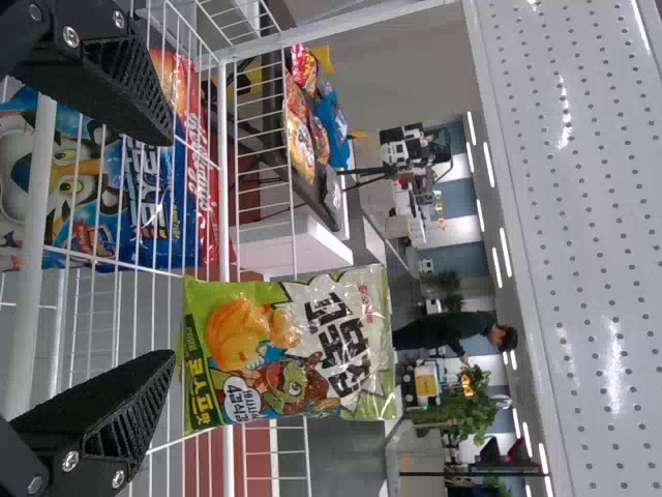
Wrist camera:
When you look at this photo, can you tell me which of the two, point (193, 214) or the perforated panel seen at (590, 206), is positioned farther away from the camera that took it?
point (193, 214)
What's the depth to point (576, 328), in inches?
15.5 inches
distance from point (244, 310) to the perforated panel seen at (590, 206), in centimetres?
37.0 centimetres
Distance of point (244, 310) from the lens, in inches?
16.6 inches
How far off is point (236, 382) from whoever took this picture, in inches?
16.0 inches
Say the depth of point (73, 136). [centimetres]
47.0 centimetres
